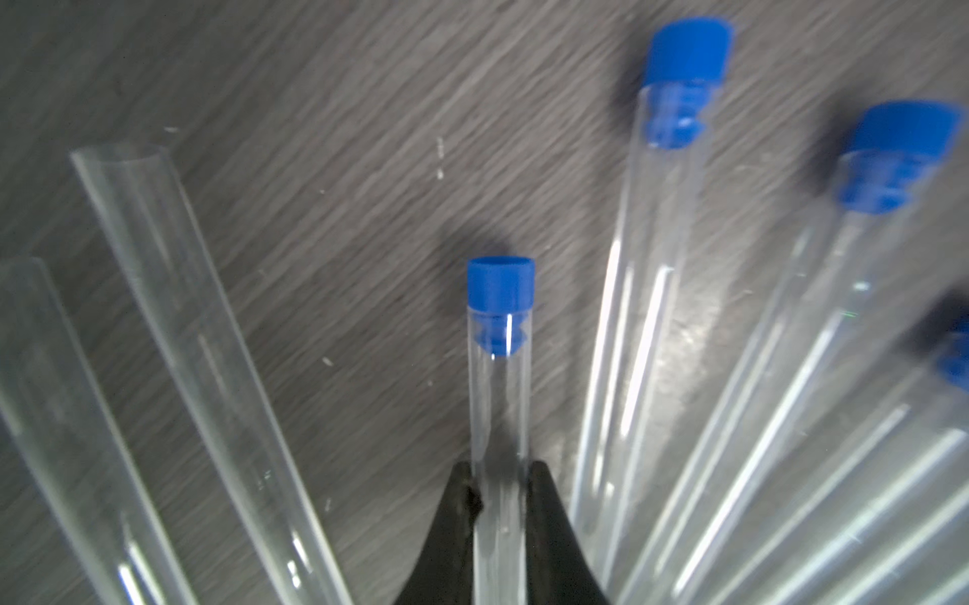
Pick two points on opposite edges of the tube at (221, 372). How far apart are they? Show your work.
Real span ≈ 2.2 cm
Opposite edges: (180, 392), (250, 360)
Apparent span = sqrt((250 - 180)^2 + (392 - 360)^2) = 77 px
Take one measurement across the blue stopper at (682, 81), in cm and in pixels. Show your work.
Real span ≈ 1.4 cm
Opposite edges: (644, 72), (712, 89)
Apparent span = sqrt((712 - 644)^2 + (89 - 72)^2) = 70 px
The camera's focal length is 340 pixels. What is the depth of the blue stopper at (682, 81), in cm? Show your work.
Distance from the camera = focal length * real span / apparent span = 340 * 1.4 / 70 = 6.8 cm
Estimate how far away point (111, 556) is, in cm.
10.2
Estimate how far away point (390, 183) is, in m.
0.083
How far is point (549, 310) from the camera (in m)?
0.090
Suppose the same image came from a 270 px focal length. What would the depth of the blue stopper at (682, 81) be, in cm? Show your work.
Distance from the camera = focal length * real span / apparent span = 270 * 1.4 / 70 = 5.4 cm
